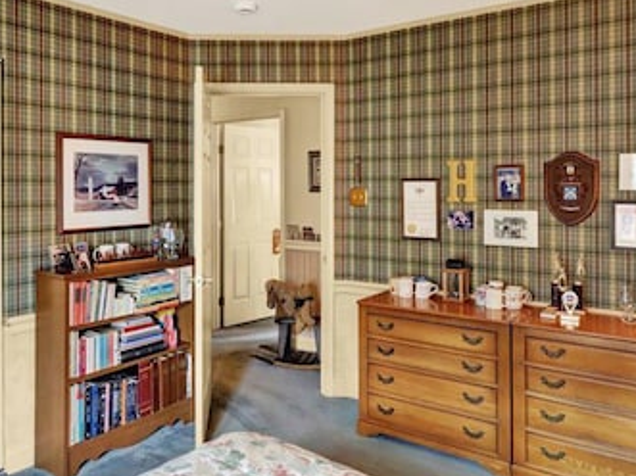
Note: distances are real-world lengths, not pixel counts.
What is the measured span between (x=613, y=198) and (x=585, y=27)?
91cm

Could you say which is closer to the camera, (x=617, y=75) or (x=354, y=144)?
(x=617, y=75)

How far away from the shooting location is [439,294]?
360 cm

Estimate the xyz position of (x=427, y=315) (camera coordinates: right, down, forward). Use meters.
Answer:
(0.56, 0.41, 3.21)

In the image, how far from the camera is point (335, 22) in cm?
363

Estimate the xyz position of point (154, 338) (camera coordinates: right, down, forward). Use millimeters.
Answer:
(-966, 588, 3326)

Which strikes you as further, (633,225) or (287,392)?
(287,392)

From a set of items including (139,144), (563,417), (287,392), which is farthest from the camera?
(287,392)

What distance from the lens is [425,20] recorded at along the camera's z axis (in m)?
3.66

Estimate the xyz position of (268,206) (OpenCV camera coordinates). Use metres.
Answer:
(-0.57, -0.35, 6.31)

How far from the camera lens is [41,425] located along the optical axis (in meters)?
2.92

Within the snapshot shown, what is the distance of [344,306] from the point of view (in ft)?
13.5

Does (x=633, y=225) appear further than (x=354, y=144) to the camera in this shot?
No

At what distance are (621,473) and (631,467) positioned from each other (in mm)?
52

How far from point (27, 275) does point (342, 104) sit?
2.33 meters

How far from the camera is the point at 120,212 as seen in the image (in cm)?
334

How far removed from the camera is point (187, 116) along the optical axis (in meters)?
3.83

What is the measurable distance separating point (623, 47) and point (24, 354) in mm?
3466

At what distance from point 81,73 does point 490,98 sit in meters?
2.37

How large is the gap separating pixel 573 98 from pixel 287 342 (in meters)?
2.86

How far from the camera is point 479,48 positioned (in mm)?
3541

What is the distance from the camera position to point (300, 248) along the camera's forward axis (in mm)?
5644

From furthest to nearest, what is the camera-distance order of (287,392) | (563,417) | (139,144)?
(287,392) > (139,144) > (563,417)
